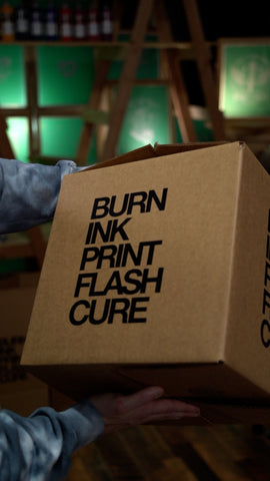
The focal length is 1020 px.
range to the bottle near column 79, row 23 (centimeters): 455
